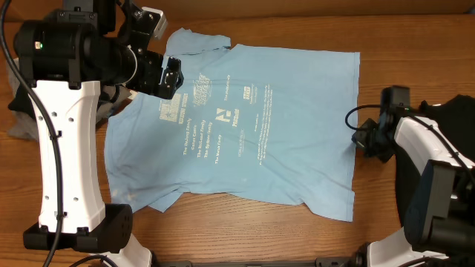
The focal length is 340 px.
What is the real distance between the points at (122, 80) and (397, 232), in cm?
51.4
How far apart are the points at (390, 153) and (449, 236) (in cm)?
38.3
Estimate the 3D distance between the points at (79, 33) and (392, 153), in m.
0.730
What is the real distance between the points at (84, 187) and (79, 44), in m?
0.163
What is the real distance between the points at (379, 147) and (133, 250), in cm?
57.4
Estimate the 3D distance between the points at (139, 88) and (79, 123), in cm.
16.3
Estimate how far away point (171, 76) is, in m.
0.534
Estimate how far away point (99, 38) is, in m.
0.389
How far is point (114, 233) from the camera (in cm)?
44.5
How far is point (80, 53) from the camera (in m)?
0.359
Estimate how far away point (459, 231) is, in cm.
45.7
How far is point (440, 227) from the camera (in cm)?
45.9
